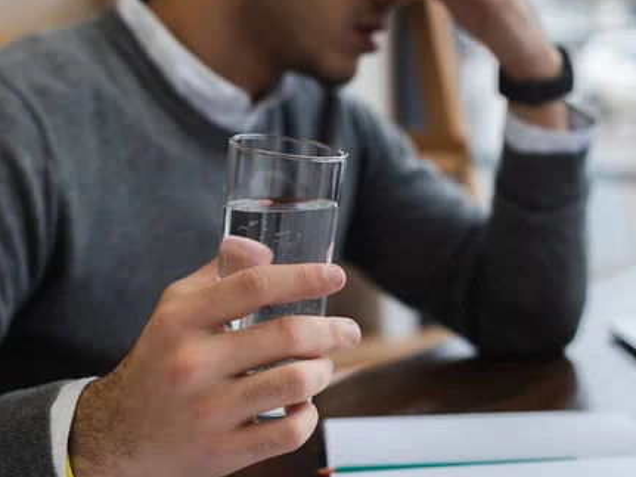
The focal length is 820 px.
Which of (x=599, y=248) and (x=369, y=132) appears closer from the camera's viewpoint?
(x=369, y=132)

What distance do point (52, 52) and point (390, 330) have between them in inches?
58.0

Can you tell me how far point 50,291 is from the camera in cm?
91

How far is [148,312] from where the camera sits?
3.18 feet

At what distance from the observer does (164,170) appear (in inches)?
38.9

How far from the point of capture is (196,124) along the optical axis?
3.43ft

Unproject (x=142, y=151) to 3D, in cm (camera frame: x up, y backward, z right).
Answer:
(10, -97, -21)

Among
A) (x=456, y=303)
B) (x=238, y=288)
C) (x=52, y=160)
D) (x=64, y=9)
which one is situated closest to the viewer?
(x=238, y=288)

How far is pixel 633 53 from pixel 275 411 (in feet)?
8.50

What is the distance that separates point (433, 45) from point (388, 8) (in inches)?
48.9

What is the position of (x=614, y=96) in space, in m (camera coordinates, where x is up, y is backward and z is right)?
(0.48, -2.79, 1.01)

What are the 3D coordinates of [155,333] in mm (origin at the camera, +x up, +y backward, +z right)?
(-54, -463, -92)

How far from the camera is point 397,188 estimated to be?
128cm

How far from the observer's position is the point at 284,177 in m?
0.49

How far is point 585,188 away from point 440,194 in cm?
27

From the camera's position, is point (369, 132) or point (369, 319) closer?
point (369, 132)

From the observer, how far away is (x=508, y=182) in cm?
104

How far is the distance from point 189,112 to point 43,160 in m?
0.24

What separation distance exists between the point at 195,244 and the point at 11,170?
254 mm

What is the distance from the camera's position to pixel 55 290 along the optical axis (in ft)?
2.97

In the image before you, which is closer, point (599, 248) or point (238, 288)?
point (238, 288)

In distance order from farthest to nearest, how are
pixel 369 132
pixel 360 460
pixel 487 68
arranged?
1. pixel 487 68
2. pixel 369 132
3. pixel 360 460

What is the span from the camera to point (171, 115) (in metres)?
1.03
